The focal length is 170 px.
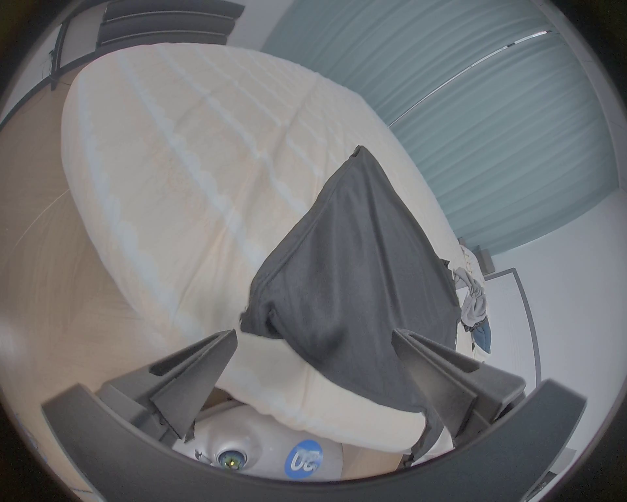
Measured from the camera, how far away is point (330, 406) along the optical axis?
12.2 cm

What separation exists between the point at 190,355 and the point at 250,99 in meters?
0.313

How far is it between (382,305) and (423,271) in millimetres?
212

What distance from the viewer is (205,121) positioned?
0.451 feet

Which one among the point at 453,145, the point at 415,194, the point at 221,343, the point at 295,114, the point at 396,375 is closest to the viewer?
the point at 221,343

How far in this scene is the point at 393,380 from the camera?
17.3cm

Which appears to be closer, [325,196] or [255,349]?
[255,349]

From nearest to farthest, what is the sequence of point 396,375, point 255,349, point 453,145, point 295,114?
1. point 255,349
2. point 396,375
3. point 295,114
4. point 453,145

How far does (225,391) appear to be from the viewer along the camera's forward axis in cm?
8.6

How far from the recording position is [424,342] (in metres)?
0.067

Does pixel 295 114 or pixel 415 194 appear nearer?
pixel 295 114

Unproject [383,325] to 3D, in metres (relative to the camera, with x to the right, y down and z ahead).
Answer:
(0.087, 0.091, 0.189)

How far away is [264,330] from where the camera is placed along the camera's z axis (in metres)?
0.112

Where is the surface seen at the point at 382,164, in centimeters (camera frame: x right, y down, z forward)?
(19.8, -24.8, 43.1)

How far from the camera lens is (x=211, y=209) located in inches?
4.75

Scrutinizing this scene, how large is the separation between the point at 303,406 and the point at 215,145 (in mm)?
254

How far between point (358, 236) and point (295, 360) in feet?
0.515

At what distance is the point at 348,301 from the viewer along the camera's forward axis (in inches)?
6.57

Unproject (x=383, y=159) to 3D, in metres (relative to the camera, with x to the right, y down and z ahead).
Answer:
(0.220, -0.284, 0.466)

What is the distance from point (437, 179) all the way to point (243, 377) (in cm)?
178.7

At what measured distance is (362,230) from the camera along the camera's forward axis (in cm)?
22.2

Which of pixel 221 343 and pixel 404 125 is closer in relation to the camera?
pixel 221 343

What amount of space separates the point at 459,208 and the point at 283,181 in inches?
71.75
